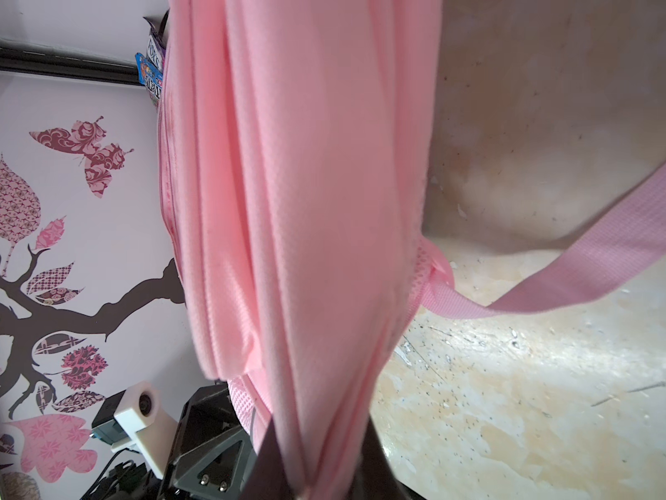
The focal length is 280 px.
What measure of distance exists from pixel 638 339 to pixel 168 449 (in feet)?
1.24

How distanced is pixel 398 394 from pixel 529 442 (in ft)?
0.35

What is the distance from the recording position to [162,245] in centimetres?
71.4

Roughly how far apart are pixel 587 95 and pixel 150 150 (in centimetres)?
85.6

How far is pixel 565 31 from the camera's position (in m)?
0.14

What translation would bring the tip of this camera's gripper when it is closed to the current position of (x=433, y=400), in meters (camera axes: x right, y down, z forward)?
(0.090, 0.072, 0.153)

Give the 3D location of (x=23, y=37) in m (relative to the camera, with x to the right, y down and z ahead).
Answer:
(-0.647, -0.413, 0.531)

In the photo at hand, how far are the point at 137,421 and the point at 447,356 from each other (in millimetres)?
284

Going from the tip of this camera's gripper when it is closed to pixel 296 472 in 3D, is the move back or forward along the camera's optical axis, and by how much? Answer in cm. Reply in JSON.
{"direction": "back", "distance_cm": 3.5}

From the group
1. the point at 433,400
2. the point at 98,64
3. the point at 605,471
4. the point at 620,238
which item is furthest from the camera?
the point at 98,64

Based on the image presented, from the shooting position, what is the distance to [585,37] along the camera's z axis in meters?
0.14

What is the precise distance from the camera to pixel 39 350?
1.810 ft

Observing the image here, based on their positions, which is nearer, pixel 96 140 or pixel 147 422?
pixel 147 422

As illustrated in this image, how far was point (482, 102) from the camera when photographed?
175mm

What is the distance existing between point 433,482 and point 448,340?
0.451 feet

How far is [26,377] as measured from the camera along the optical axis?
53.8 centimetres

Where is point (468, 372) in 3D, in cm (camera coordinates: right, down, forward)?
(10.1, 8.6, 22.0)

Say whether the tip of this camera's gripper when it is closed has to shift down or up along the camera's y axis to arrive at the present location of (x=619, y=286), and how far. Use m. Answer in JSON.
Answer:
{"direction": "up", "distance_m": 0.032}

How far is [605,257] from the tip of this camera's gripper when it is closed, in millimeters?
154

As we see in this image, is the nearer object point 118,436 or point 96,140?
point 118,436

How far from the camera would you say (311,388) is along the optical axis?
6.5 centimetres

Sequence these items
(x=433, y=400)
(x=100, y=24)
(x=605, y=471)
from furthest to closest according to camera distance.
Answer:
(x=100, y=24) → (x=433, y=400) → (x=605, y=471)

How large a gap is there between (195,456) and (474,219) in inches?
12.16

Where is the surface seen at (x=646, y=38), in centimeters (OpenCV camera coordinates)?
(13.4, -8.5, 12.6)

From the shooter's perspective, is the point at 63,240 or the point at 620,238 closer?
the point at 620,238

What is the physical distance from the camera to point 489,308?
19.0 centimetres

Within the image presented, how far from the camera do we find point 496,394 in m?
0.21
